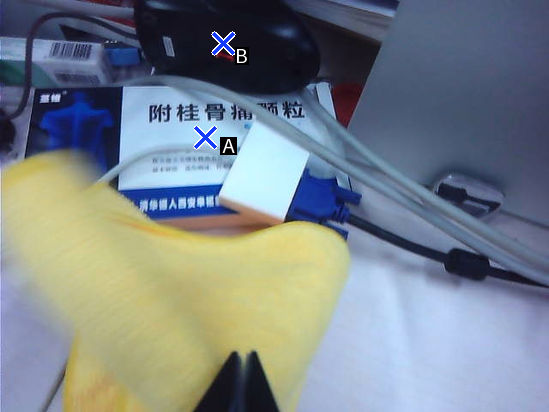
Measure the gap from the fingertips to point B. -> My estimate: 0.190 meters.
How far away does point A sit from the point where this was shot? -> Its depth is about 0.243 meters.
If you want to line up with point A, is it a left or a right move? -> Pretty sure it's left.
